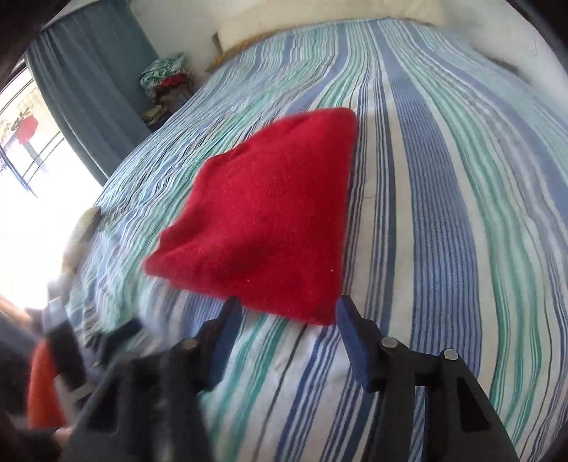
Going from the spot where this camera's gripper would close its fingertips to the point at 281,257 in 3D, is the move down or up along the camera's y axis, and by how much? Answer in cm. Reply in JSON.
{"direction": "up", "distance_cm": 2.6}

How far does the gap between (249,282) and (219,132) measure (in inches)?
14.63

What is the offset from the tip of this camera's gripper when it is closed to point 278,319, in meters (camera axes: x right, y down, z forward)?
(-0.006, 0.013, 0.003)

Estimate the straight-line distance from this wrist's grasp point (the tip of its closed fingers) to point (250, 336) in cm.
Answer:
3.5

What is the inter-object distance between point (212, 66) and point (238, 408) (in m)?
1.957

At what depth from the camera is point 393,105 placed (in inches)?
9.01

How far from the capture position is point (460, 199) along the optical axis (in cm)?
12.7

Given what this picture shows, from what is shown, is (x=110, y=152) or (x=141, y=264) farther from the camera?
(x=110, y=152)

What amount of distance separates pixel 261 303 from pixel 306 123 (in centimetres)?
20.9

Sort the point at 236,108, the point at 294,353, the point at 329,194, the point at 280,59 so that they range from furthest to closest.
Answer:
the point at 280,59 > the point at 236,108 > the point at 329,194 > the point at 294,353

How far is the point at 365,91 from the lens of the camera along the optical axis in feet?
0.917

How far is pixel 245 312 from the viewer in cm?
14.4

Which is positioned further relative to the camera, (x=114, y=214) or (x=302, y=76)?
(x=302, y=76)

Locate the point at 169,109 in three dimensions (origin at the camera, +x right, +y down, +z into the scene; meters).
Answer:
(-1.117, -1.254, 1.597)

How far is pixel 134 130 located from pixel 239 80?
3.513 ft

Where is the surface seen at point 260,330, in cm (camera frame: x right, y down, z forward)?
(-1.7, 5.7, 13.2)

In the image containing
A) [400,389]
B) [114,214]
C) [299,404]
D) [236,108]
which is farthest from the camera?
[236,108]

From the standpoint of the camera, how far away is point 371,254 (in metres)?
0.135

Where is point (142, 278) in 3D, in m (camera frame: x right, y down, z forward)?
(-0.161, 0.041, 0.203)

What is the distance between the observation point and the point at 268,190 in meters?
0.182

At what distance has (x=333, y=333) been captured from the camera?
0.116m

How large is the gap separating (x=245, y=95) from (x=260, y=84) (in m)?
0.146

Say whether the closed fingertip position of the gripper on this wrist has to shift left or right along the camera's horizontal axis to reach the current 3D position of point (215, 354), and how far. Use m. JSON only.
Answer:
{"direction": "left", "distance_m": 0.028}

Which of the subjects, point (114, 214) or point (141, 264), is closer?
point (141, 264)

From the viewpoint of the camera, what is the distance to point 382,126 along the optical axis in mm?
210

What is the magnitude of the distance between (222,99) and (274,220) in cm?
81.9

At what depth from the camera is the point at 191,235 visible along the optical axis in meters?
0.197
